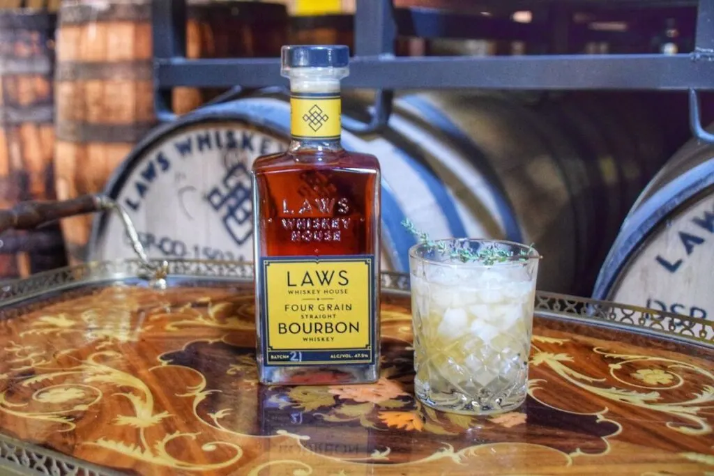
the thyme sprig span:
8.7 centimeters
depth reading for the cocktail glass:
80.0 centimeters
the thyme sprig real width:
1.3 centimeters
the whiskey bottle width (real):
8.3 centimeters
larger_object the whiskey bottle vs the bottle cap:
the whiskey bottle
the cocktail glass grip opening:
7.7 centimeters
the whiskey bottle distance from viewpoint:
86.0 centimeters
